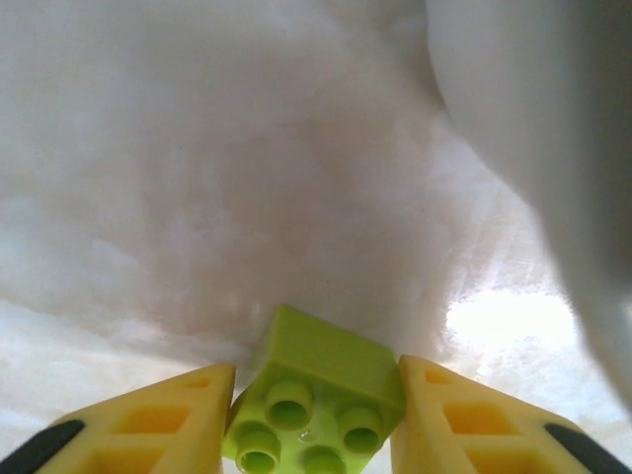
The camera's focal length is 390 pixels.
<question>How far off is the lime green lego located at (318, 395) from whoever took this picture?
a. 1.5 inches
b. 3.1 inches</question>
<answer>b</answer>
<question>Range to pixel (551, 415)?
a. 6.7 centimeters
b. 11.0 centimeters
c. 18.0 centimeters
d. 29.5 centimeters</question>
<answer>a</answer>
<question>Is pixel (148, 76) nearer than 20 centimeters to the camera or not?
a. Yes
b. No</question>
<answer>a</answer>
